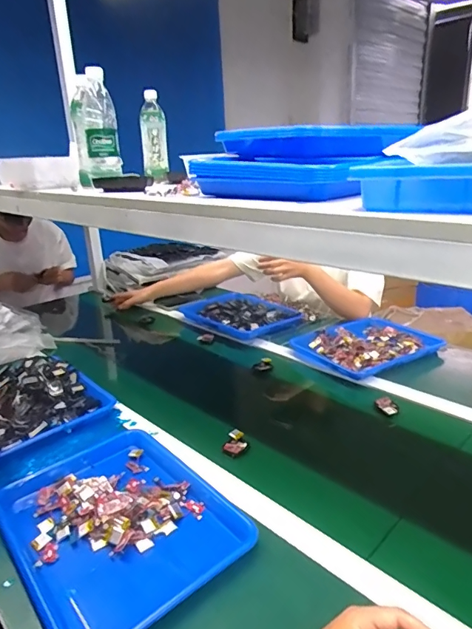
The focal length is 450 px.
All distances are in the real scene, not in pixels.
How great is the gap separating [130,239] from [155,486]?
105.5 centimetres

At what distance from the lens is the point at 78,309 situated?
176.2 cm

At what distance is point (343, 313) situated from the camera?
126.5cm

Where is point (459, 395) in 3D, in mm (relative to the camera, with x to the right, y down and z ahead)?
(462, 168, 922)

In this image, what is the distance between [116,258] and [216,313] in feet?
1.72

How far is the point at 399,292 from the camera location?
2.47 meters

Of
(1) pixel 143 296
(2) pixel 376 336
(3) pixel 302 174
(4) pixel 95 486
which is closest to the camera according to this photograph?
(3) pixel 302 174

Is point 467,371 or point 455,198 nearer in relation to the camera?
point 455,198

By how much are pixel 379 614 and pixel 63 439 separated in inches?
22.55

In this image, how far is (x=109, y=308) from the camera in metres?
1.51

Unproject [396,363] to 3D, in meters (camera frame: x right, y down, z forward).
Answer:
(0.357, 0.108, 0.988)

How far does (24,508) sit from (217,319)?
706mm

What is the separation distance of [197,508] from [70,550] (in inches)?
6.69

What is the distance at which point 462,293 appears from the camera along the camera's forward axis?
251.1 centimetres

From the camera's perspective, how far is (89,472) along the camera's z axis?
2.335ft

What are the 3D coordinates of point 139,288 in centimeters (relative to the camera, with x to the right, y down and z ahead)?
(-31.0, -8.3, 143.9)

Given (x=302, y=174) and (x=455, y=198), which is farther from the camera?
(x=302, y=174)

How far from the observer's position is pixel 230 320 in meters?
1.22

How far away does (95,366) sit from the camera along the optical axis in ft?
4.67

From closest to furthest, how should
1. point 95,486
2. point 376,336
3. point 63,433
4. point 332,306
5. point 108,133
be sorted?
1. point 95,486
2. point 63,433
3. point 108,133
4. point 376,336
5. point 332,306

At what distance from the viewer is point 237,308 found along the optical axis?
1.29 meters

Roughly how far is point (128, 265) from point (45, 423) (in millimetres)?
849

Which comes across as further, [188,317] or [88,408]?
[188,317]
